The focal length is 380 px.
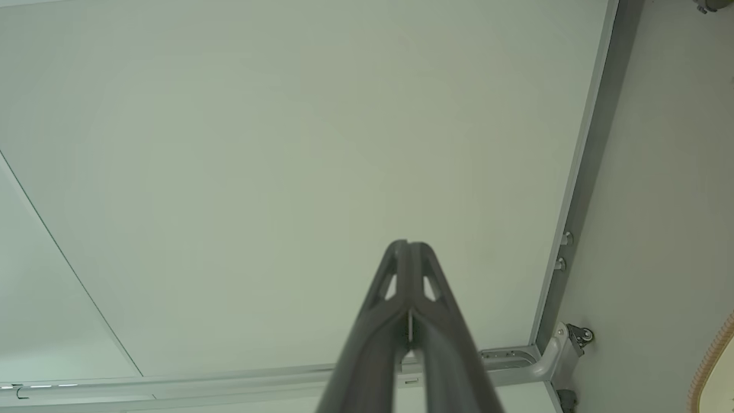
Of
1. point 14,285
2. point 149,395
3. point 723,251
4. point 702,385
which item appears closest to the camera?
point 702,385

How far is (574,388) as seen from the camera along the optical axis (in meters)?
0.960

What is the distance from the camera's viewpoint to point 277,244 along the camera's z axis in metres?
0.890

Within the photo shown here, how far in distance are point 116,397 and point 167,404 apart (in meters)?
0.163

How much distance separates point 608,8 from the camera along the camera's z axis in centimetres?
63.5

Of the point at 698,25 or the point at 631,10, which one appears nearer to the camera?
the point at 698,25

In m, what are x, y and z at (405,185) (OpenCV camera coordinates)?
(0.084, -0.045, 0.815)

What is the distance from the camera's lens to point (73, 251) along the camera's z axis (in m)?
0.896

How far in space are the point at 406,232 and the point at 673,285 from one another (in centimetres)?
52.5

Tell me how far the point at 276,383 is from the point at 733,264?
106.2 centimetres

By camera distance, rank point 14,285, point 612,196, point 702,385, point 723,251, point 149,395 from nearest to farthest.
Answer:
point 702,385 < point 723,251 < point 612,196 < point 14,285 < point 149,395

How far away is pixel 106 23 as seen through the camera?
0.665 metres

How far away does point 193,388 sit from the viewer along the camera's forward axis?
1.063 meters

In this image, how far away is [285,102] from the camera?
2.392 feet

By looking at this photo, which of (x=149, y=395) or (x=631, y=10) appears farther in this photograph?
(x=149, y=395)

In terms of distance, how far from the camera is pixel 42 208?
837 millimetres

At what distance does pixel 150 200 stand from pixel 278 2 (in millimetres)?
490

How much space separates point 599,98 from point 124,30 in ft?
2.947

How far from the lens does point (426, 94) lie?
2.359 ft

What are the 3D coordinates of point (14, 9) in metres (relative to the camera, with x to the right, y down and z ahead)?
(-0.592, -0.331, 0.650)

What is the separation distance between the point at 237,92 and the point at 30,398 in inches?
43.85

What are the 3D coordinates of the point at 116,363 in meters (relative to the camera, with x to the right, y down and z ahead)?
(-0.720, 0.455, 1.096)

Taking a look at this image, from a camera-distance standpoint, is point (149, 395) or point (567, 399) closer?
point (567, 399)
